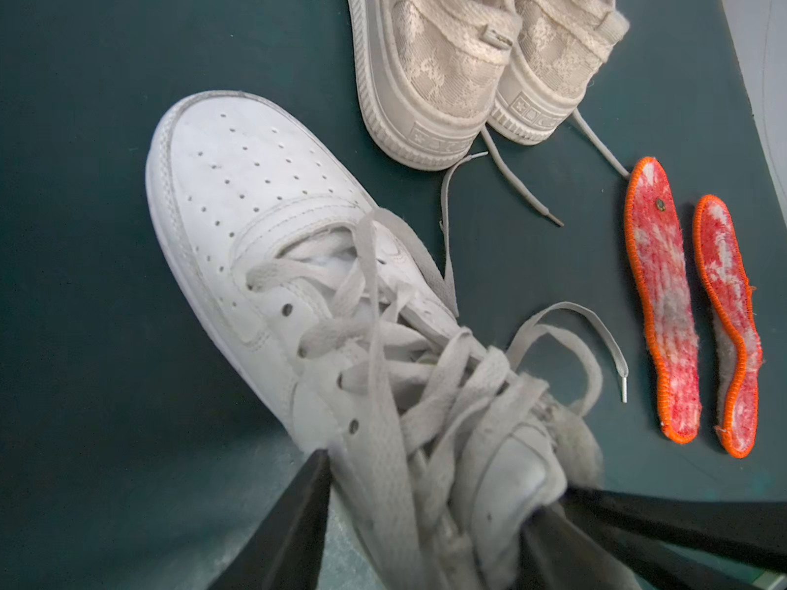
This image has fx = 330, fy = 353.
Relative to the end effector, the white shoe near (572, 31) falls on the right.
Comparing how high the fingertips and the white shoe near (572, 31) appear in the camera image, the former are lower.
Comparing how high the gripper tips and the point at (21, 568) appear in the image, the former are higher.
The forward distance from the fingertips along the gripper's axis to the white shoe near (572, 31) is 17.0 cm.
